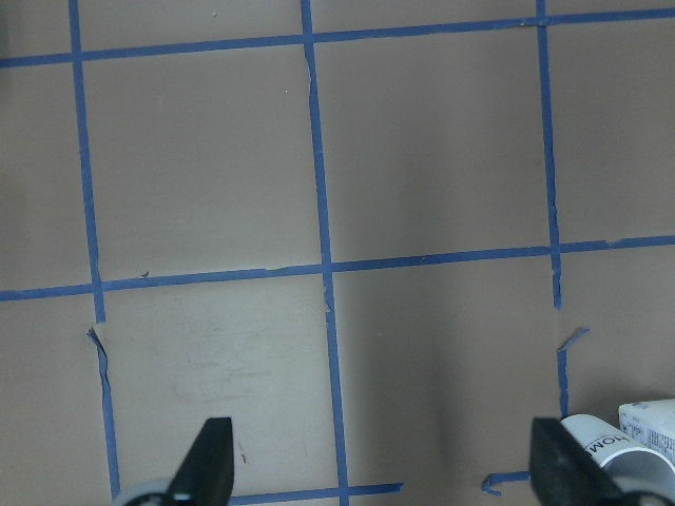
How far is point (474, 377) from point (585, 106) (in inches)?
12.01

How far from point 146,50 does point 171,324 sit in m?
0.283

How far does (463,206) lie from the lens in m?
0.509

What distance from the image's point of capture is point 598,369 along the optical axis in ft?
1.688

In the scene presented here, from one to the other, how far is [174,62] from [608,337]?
53.4cm

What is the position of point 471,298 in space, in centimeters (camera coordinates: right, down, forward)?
(13.8, 4.6, 51.1)

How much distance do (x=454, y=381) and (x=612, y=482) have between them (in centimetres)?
41.3

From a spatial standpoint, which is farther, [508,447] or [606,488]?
[508,447]

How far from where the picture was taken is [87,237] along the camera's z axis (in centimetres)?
50.6

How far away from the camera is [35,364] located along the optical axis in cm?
50.9

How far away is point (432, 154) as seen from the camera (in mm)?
507

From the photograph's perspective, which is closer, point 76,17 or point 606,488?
point 606,488

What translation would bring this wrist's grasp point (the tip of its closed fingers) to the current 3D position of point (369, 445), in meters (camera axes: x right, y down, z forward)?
(0.018, 0.143, 0.354)

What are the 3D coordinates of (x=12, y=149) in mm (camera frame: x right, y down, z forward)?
(-338, -109, 502)

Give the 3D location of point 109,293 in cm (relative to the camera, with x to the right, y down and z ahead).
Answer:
(-24.0, 4.0, 50.7)

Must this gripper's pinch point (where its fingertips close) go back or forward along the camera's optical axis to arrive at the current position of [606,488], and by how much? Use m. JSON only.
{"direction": "back", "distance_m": 0.050}

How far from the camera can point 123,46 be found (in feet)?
1.642

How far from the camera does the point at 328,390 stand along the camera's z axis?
513 millimetres

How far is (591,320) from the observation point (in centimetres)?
51.3

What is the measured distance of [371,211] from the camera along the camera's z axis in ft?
1.667

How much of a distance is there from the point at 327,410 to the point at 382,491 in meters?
0.104

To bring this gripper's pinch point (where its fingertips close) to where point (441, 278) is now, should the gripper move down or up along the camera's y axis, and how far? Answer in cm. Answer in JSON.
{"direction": "up", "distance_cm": 3.3}

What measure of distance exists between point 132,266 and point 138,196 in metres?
0.072

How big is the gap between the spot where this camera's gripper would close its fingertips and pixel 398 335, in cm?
35.6
